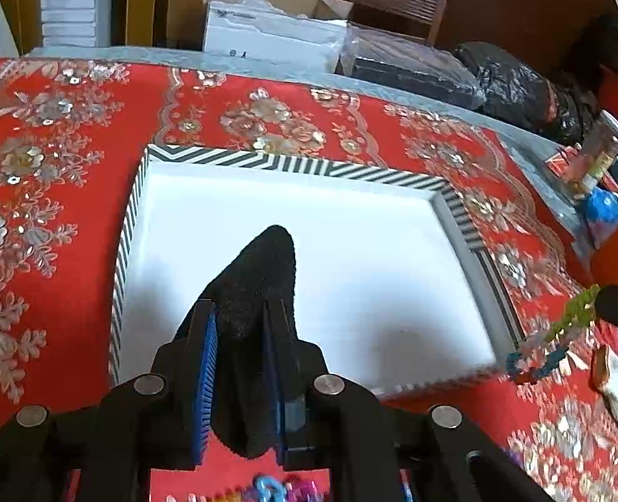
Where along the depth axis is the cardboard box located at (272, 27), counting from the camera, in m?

0.591 meters

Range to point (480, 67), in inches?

30.8 inches

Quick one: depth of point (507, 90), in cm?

80.0 centimeters

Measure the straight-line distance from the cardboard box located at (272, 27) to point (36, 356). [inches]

24.3 inches

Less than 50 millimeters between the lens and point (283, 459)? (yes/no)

no

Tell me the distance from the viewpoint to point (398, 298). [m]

0.334 meters

